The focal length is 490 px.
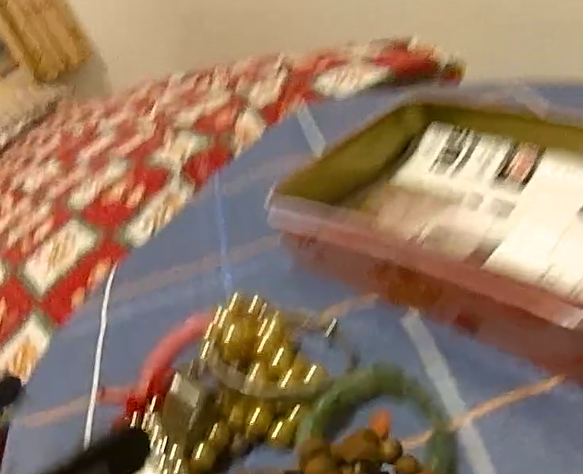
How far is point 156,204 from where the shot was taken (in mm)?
456

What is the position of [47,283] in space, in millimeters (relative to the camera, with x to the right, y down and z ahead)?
(-230, 31, 418)

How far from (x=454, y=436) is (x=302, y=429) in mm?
62

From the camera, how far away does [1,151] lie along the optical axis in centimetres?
156.7

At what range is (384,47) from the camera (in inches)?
26.60

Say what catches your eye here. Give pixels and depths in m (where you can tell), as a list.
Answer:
- pink tin (469, 236): 0.260 m
- green bangle (383, 391)

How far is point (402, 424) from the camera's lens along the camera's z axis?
18.1cm

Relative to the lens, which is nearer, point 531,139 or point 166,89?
point 531,139

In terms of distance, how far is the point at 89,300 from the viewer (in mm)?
337

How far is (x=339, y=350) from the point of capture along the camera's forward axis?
22.6 centimetres

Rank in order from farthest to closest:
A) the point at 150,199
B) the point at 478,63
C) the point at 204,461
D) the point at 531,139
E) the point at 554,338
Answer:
the point at 478,63 > the point at 150,199 > the point at 531,139 > the point at 204,461 > the point at 554,338

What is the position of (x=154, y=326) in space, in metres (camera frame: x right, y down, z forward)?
(-0.085, 0.053, 0.289)

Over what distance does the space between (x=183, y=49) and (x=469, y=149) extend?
7.350 ft

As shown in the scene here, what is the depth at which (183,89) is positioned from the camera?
2.837 feet

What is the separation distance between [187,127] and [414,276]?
443mm

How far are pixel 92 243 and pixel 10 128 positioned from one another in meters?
1.535

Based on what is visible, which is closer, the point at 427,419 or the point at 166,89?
the point at 427,419

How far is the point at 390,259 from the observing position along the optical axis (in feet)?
0.714
